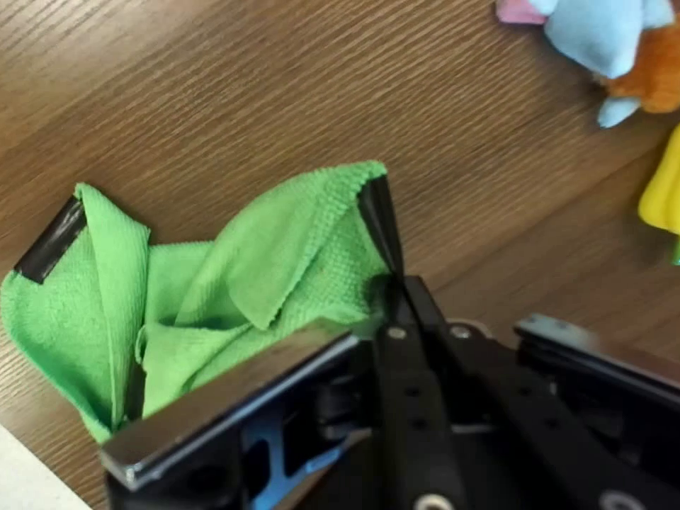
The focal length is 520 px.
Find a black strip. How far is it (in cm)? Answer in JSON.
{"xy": [35, 266], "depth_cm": 26.3}
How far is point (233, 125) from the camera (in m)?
0.25
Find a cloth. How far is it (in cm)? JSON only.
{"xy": [176, 309], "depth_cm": 27.2}
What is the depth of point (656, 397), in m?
0.10
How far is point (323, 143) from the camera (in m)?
0.26
